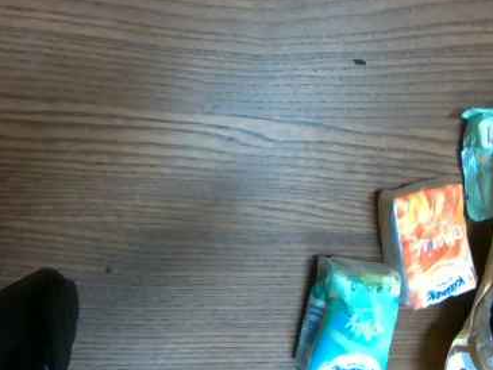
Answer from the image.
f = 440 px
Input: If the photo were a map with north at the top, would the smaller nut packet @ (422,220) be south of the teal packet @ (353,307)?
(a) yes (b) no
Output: (b) no
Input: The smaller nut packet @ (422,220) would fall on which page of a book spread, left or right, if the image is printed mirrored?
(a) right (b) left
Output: (b) left
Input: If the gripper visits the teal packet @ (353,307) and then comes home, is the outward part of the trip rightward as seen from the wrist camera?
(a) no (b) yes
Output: (b) yes
